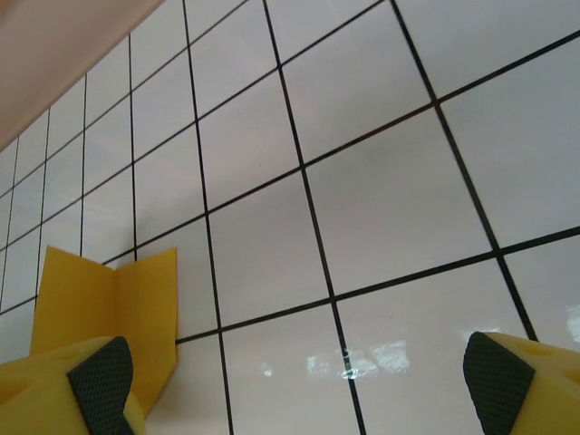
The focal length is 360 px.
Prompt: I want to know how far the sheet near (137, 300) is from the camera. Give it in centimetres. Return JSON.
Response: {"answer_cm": 33.9}

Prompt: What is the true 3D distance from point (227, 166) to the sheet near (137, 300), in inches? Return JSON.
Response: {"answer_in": 6.1}

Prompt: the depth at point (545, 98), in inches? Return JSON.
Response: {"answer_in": 7.6}

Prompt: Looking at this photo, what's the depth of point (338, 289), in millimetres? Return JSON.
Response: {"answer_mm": 233}

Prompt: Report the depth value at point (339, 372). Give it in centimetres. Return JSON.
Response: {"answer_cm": 22.0}

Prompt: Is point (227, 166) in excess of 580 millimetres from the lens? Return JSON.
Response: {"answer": false}

